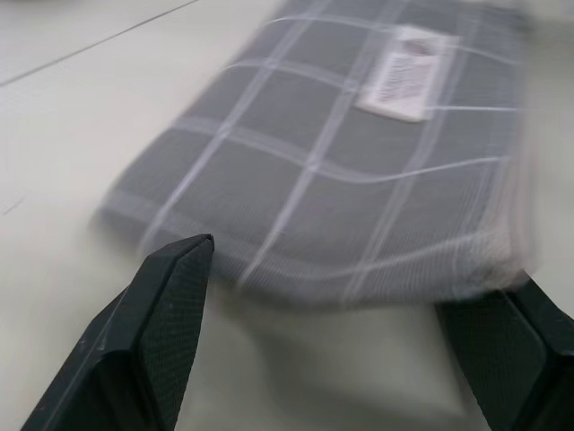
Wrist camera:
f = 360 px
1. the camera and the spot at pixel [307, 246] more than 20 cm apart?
No.
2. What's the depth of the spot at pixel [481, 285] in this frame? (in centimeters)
7.2 cm.
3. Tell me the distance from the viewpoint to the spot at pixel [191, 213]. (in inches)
4.2 in.
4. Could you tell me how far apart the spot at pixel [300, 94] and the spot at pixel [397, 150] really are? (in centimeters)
4.4 cm.
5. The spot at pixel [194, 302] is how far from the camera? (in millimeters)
83 mm.
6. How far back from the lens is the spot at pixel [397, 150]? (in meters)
0.112 m.
